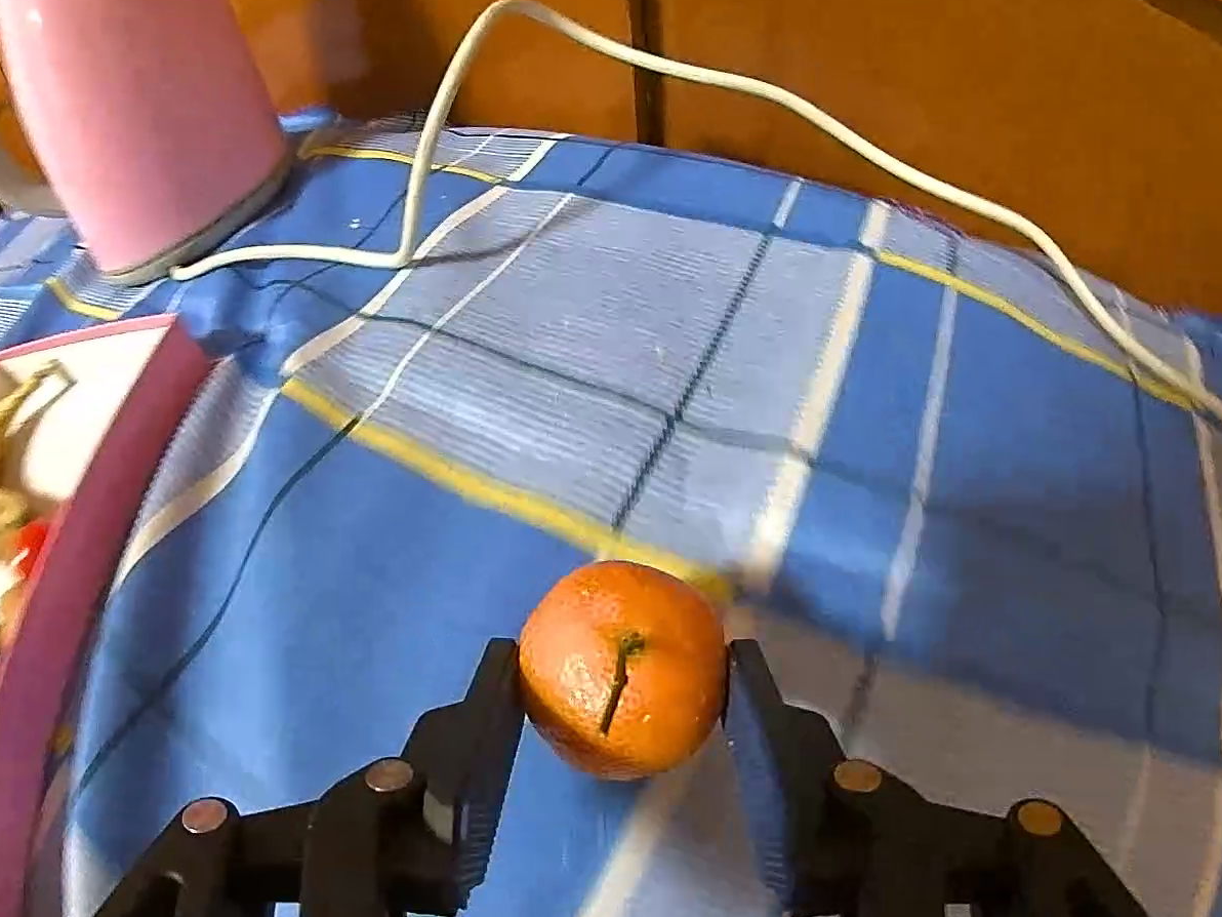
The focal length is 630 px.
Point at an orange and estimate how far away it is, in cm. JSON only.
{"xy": [625, 685], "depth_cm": 9.4}
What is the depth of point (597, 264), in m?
0.23
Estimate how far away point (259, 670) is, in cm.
14.6
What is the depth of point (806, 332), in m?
0.21
